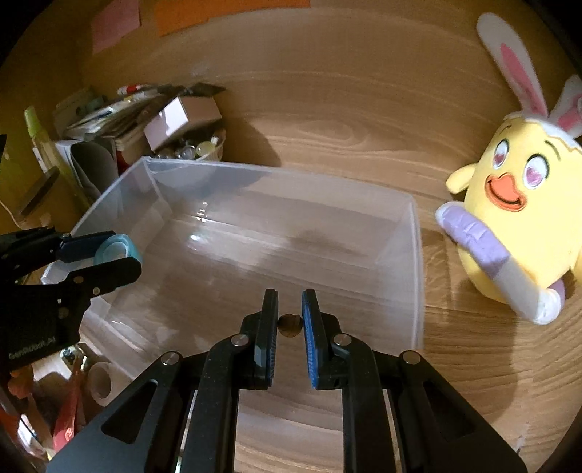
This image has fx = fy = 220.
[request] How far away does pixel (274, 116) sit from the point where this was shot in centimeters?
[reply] 24.1
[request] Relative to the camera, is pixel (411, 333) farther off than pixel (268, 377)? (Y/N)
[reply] Y
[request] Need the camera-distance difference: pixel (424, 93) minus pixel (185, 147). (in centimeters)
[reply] -6.7
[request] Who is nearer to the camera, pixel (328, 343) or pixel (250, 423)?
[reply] pixel (328, 343)
